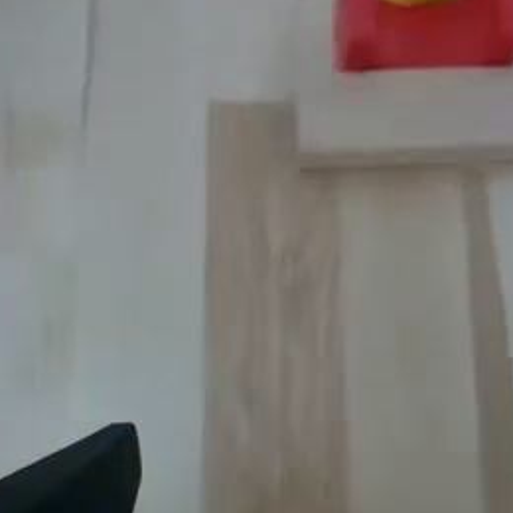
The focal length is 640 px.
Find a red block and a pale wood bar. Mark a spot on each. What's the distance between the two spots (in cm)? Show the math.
Red block: at (429, 24), depth ≈ 21.7 cm
Pale wood bar: at (468, 121), depth ≈ 22.0 cm
Gap across the image ≈ 3.5 cm
Depth gap = 22.0 - 21.7 = 0.3 cm
Straight-line distance = sqrt(gap across the image^2 + depth gap^2) = sqrt(3.5^2 + 0.3^2) = 3.5 cm
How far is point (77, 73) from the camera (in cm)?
22.7
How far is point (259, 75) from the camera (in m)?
0.230
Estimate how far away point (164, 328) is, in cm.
21.2
